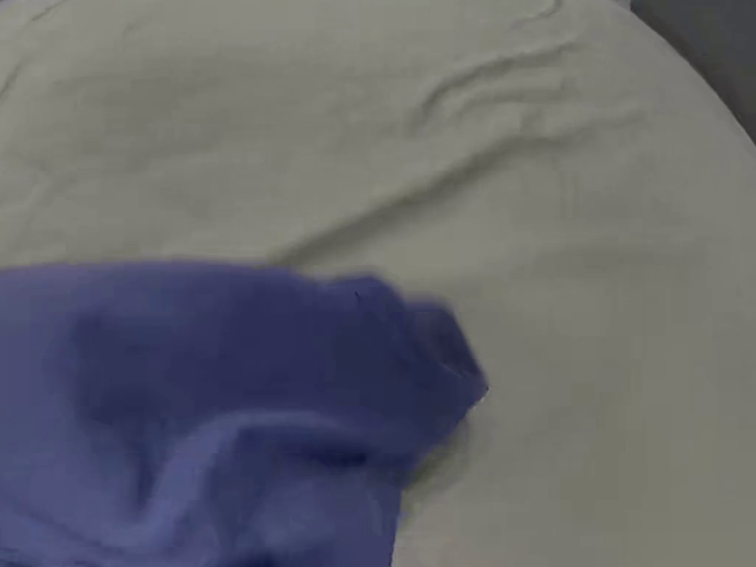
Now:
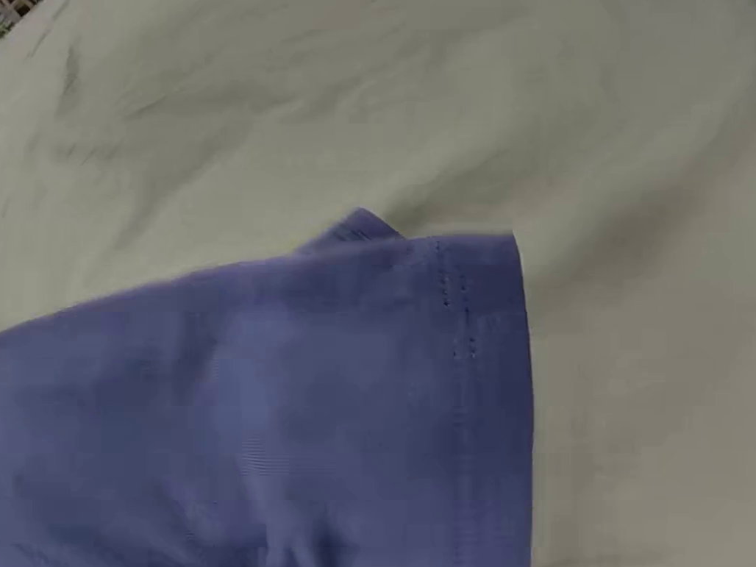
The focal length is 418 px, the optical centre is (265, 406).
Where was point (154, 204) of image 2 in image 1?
out of view
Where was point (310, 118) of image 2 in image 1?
[46, 185]
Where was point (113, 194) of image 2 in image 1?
out of view
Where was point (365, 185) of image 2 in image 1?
[34, 235]
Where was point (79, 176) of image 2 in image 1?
out of view
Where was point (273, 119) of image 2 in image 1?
[35, 180]
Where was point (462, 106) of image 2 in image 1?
[107, 197]
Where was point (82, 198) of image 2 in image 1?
out of view
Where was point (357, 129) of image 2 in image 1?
[56, 200]
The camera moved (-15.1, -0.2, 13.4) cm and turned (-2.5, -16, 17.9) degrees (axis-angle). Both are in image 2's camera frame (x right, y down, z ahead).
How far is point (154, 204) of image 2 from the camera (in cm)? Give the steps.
Match in image 1: out of view, so can't triangulate
Depth ≈ 18.9 cm
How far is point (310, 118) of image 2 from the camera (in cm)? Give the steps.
Match in image 1: (46, 185)
Lens distortion: too large to triangulate
Depth ≈ 15.5 cm
